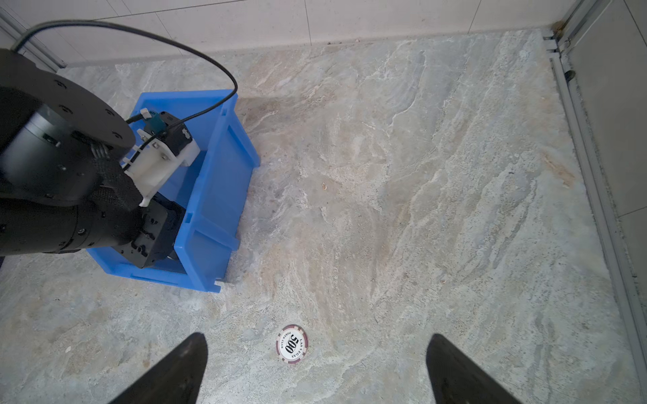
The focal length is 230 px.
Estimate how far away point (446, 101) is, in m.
0.37
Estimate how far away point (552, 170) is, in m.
0.30
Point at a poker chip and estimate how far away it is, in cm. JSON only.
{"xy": [290, 338], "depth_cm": 28.5}
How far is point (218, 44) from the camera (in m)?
0.53
